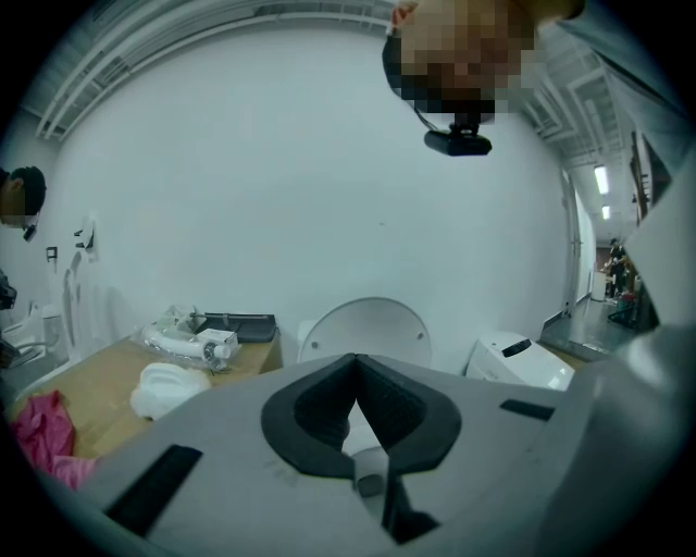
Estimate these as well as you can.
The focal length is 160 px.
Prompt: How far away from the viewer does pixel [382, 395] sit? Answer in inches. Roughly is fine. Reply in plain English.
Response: Pixel [382, 395] appears at a camera distance of 3 inches.

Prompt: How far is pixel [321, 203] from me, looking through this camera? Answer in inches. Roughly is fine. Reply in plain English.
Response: Looking through the camera, pixel [321, 203] is about 21 inches away.

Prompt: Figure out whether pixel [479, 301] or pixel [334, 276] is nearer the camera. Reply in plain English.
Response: Pixel [334, 276] and pixel [479, 301] differ in depth, and the closer of them is pixel [334, 276].

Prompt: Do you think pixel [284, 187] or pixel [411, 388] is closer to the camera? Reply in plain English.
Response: Between pixel [284, 187] and pixel [411, 388], the lens is nearest to pixel [411, 388].

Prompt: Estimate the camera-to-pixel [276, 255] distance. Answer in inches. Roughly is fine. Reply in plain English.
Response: Pixel [276, 255] lies at roughly 21 inches from the camera.

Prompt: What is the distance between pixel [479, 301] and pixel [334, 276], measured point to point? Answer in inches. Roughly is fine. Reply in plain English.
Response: The distance separating pixel [479, 301] and pixel [334, 276] is roughly 30 inches.

